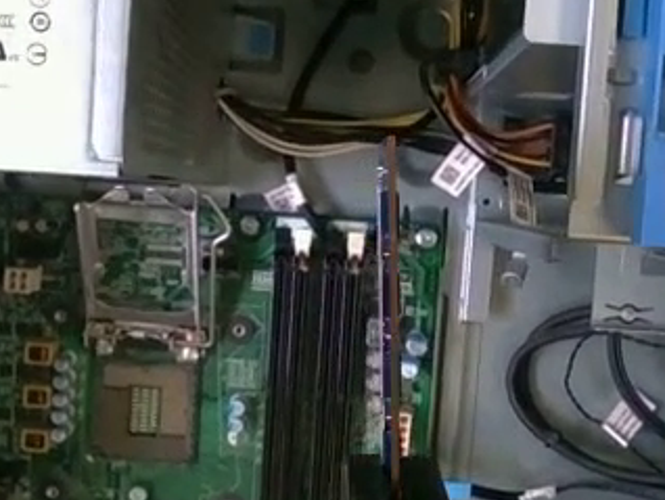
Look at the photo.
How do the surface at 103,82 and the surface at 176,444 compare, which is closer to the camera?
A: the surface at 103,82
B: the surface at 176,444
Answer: A
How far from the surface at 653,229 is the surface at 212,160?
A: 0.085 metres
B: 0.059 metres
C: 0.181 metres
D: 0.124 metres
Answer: C
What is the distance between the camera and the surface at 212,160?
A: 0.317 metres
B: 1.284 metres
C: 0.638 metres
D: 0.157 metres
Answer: A
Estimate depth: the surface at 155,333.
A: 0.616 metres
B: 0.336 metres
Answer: B
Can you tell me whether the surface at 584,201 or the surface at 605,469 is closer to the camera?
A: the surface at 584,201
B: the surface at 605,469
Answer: A
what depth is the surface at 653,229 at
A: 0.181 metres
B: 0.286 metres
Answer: A
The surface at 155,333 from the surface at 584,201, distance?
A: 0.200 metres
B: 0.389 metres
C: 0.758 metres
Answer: A
